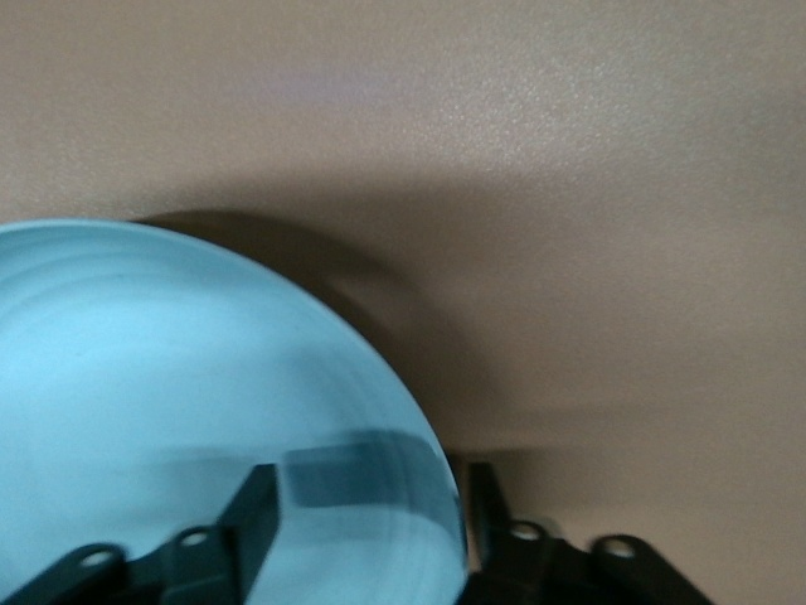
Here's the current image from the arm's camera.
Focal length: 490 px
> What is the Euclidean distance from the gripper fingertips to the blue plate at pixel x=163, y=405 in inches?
2.9 inches
